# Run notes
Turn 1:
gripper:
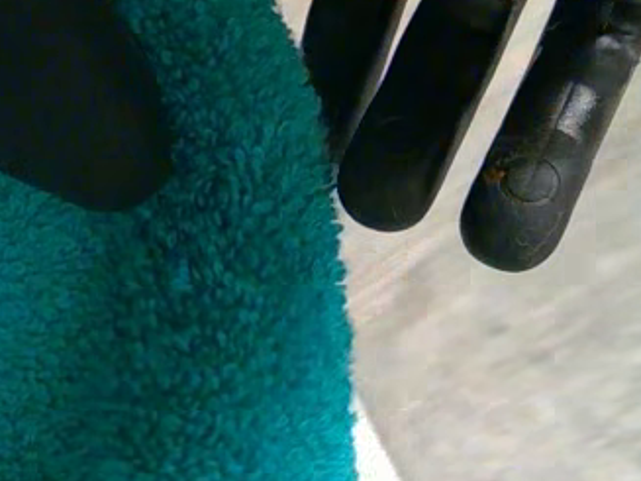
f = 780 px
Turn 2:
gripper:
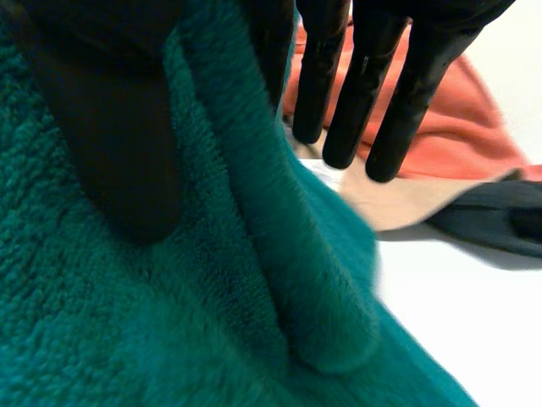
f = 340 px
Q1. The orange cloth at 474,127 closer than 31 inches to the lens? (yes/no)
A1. Yes

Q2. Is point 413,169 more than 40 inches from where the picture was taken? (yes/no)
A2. No

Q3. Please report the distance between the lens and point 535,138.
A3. Approximately 23.9 inches

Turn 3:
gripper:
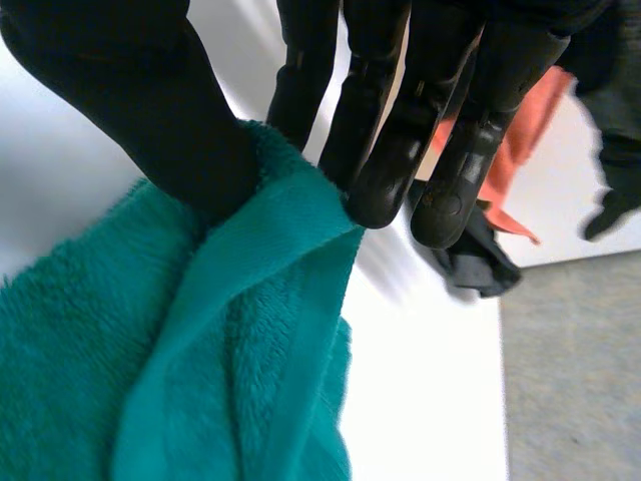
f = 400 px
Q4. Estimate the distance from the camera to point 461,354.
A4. Approximately 20.9 inches

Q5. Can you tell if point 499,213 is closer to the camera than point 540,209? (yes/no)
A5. Yes

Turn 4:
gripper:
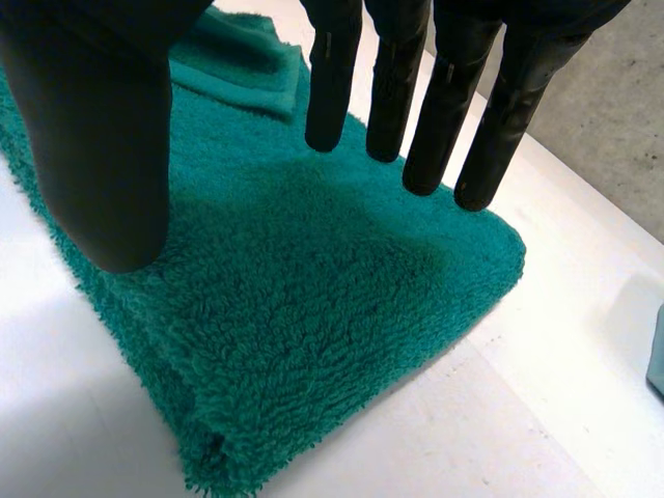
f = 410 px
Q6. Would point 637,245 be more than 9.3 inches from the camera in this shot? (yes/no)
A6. Yes

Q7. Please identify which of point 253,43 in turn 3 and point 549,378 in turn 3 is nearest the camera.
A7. Point 253,43 in turn 3

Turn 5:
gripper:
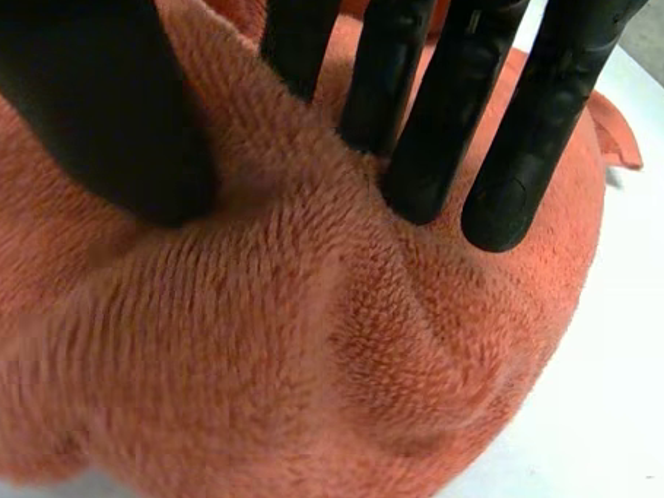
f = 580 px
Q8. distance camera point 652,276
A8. Approximately 11.8 inches

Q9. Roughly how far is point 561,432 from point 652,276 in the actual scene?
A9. Approximately 5.9 inches

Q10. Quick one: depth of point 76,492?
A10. Approximately 4.6 inches

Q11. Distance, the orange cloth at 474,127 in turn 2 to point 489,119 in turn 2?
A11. Approximately 1.3 inches

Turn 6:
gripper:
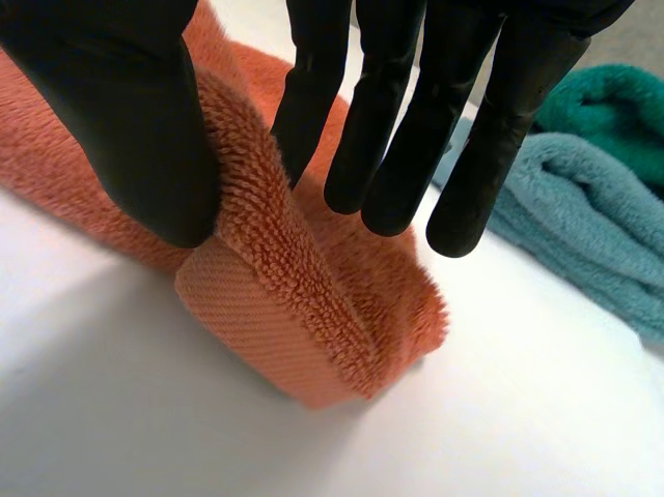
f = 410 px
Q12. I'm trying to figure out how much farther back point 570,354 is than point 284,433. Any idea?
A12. Approximately 3.9 inches

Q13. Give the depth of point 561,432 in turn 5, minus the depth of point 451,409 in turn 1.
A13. -19.1 inches

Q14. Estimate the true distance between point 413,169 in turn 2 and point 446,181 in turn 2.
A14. Approximately 2.0 inches

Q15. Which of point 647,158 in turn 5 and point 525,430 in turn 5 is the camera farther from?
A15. Point 647,158 in turn 5

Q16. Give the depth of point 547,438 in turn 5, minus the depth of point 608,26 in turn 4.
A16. -15.4 inches

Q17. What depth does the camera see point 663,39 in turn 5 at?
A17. Approximately 25.9 inches

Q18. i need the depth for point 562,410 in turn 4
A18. Approximately 7.9 inches

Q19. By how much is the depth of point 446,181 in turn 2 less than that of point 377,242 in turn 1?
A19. 15.0 inches

